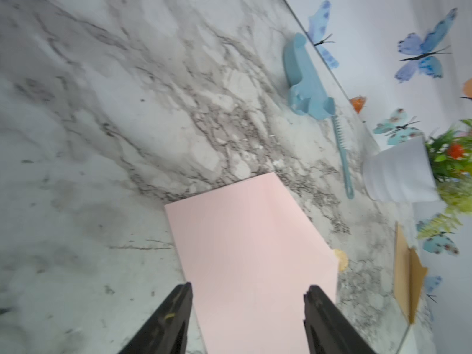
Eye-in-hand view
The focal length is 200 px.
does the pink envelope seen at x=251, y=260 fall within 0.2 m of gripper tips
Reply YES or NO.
YES
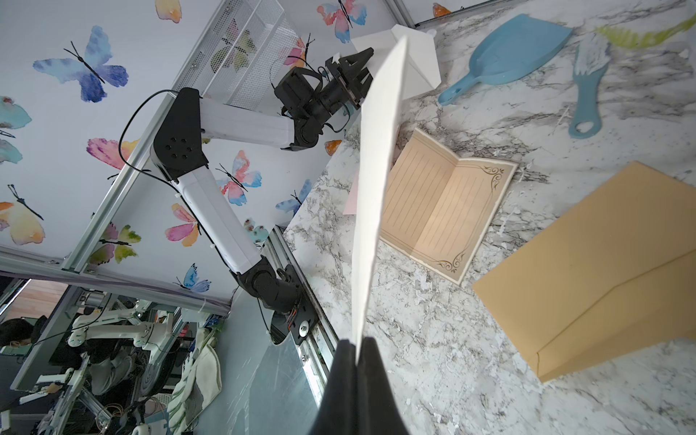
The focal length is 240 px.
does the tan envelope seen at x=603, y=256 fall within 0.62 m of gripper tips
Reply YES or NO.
YES
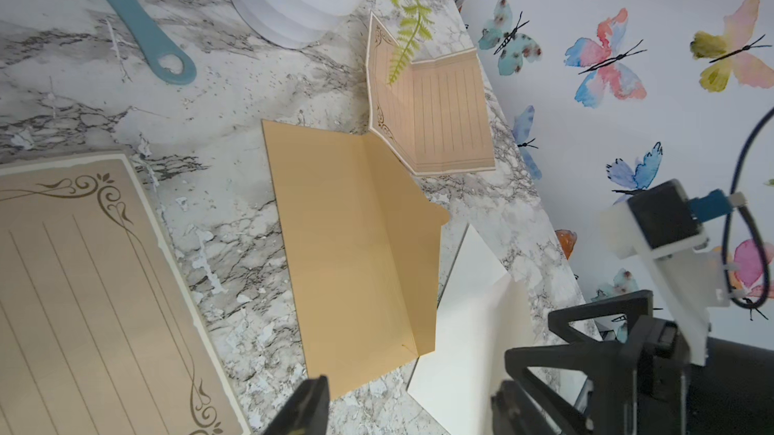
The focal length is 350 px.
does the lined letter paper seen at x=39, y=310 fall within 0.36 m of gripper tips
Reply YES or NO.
YES
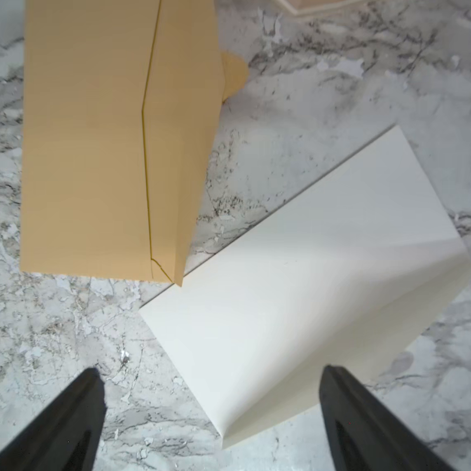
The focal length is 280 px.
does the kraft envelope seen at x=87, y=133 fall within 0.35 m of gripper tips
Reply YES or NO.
YES
